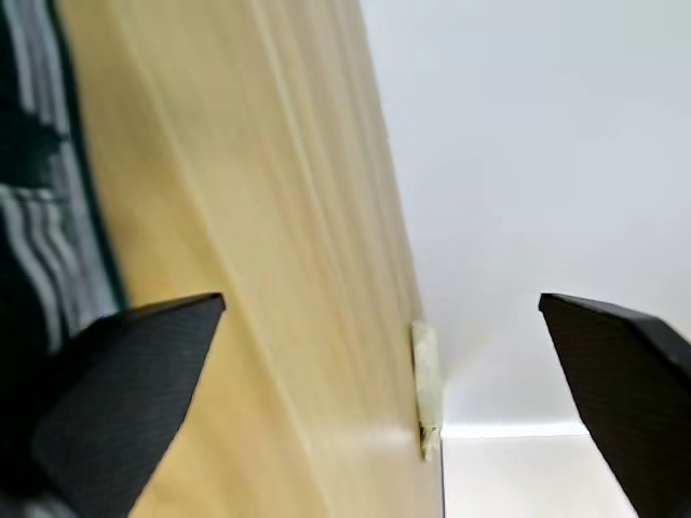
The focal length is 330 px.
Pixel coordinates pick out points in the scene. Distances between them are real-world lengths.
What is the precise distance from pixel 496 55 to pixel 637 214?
374 millimetres

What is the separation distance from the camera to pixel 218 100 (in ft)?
0.503

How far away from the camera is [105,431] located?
0.183ft

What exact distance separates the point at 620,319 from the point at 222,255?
0.139m

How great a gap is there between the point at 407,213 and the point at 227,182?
0.504 metres

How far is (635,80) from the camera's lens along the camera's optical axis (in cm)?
49.3

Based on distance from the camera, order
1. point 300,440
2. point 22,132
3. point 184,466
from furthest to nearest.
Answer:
point 300,440 → point 184,466 → point 22,132

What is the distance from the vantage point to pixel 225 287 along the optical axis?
0.146 meters

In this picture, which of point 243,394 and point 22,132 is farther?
point 243,394

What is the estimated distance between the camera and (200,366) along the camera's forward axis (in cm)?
8.5

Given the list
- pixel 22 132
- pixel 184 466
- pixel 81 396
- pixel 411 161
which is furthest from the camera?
pixel 411 161

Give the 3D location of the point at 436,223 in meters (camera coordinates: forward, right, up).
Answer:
(0.627, 0.160, 0.102)

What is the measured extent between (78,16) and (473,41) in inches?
21.68

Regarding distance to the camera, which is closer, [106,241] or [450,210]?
[106,241]

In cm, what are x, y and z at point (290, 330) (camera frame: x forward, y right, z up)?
(19.4, -3.7, -3.2)

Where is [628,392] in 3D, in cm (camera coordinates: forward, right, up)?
(6.4, 5.4, -2.2)

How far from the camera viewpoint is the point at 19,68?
7.9 centimetres

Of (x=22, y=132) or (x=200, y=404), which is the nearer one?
(x=22, y=132)

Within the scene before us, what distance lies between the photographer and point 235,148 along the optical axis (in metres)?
0.162

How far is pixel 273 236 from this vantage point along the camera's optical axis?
18.4cm

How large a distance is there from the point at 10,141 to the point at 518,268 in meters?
0.701

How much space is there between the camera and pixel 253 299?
6.43 inches

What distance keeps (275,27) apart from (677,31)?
610 millimetres
